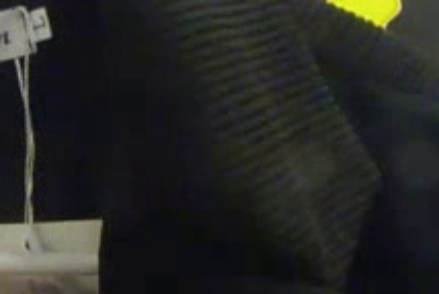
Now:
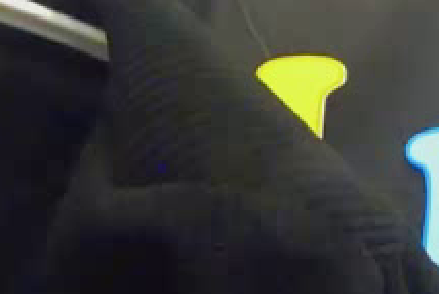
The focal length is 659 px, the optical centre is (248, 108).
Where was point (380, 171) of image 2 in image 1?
out of view
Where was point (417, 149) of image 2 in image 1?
out of view
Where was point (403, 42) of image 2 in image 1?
out of view
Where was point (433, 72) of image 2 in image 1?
out of view
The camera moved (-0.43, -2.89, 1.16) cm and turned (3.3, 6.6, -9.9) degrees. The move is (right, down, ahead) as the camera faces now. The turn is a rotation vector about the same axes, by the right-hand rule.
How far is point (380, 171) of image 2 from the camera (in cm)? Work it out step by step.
In image 1: out of view, so can't triangulate
Estimated depth ≈ 81.5 cm
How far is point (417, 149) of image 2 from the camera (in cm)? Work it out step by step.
In image 1: out of view, so can't triangulate
Estimated depth ≈ 81.0 cm
